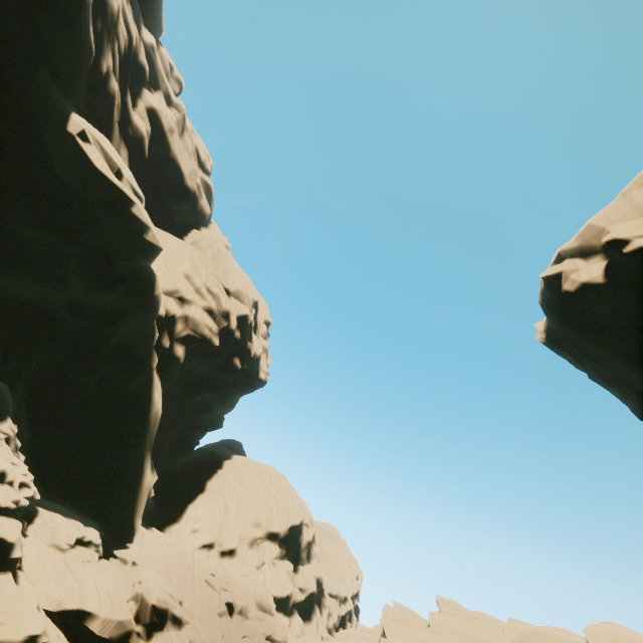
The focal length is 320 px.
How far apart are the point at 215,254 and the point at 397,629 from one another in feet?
129

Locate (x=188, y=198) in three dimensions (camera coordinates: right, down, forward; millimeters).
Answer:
(-17274, -15970, 41719)

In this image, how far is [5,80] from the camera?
14.1 metres

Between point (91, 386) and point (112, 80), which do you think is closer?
point (91, 386)

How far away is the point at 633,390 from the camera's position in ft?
47.0

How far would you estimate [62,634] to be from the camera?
1127 cm

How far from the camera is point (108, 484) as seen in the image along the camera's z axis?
66.4 feet

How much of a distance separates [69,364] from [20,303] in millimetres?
4055

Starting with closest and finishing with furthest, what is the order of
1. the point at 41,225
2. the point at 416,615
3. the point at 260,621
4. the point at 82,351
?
the point at 416,615 < the point at 41,225 < the point at 82,351 < the point at 260,621

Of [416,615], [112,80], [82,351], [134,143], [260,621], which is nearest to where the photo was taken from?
[416,615]

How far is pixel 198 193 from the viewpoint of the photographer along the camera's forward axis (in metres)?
43.5

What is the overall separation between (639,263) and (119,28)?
131 ft

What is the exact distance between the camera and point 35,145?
50.8 ft

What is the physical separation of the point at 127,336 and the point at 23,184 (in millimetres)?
10077

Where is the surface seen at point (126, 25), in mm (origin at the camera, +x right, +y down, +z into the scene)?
(-18006, -27264, 29625)

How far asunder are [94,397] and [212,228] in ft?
108

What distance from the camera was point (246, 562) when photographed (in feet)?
90.5

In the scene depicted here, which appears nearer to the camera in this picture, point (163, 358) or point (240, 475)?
point (163, 358)

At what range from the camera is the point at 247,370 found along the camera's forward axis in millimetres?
45000

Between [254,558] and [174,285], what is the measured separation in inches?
978

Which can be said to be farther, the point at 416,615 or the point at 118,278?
the point at 118,278

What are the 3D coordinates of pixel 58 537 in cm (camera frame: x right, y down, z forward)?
(-1159, 951, 1419)

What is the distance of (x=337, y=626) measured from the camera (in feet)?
133
